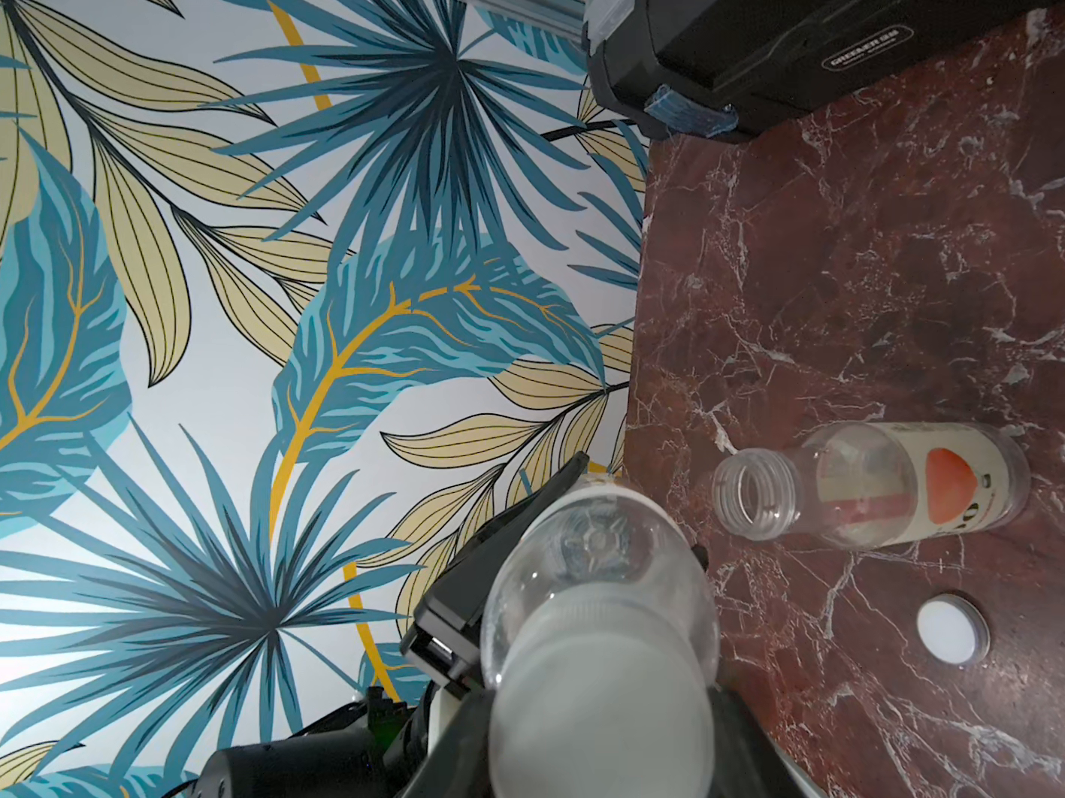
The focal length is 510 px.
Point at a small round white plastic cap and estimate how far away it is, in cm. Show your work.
Pixel: (951, 625)
Opposite edges: (925, 646), (981, 615)
Size in the image = sqrt((981 - 925)^2 + (646 - 615)^2) = 64 px
Actual size: about 4.0 cm
Depth = focal length * actual size / size in the image = 510 * 4.0 / 64 = 31.9 cm
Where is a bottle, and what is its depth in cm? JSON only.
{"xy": [876, 484], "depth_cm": 25.1}
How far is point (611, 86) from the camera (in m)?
0.429
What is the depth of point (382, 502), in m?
0.688
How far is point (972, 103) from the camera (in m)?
0.332
